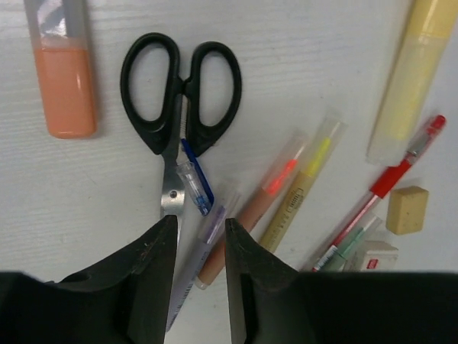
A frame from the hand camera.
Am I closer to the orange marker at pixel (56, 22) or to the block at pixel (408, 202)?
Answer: the orange marker
